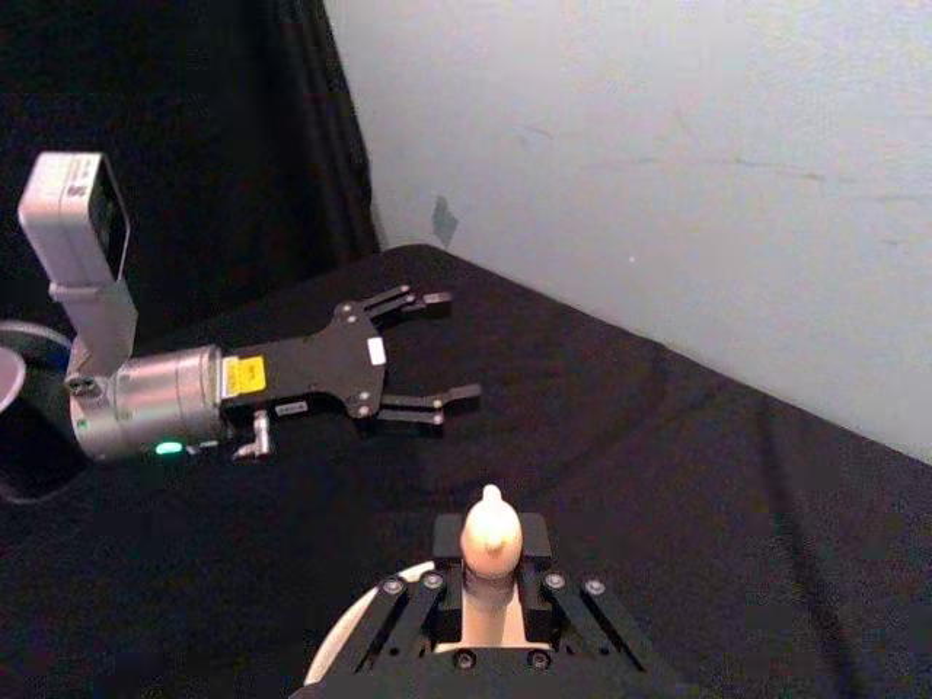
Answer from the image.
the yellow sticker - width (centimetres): 2.4
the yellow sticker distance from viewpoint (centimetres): 33.5
